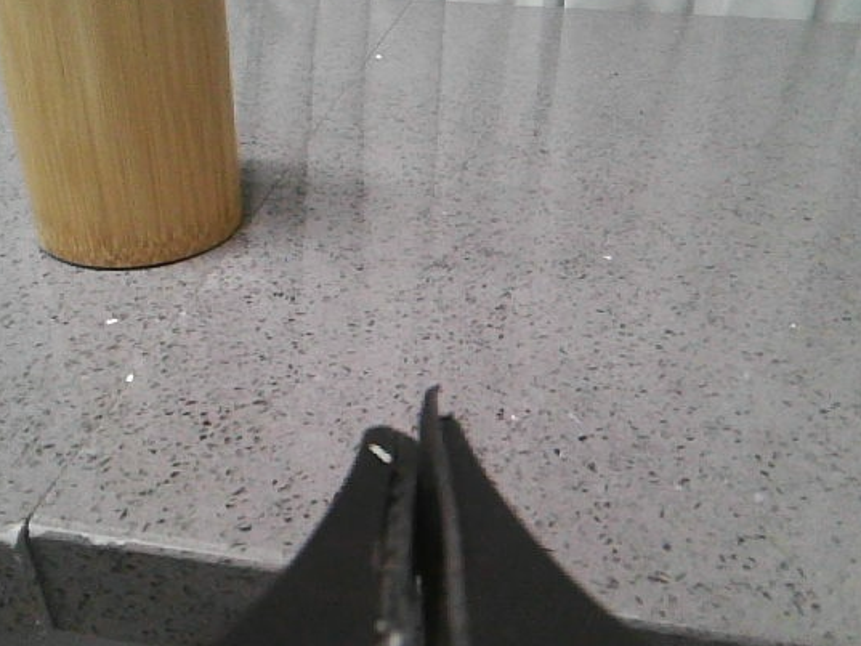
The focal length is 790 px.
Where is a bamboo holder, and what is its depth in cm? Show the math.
Position in the image: (106, 5)
Endpoints: (5, 88), (228, 69)
Apparent size = √((228 − 5)² + (88 − 69)²) = 224 px
Physical size ≈ 7.5 cm
Depth = focal length × physical size / apparent size = 790 × 7.5 / 224 = 26.5 cm
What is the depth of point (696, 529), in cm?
19.4
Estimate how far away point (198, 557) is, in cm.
18.4
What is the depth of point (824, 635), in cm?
16.9
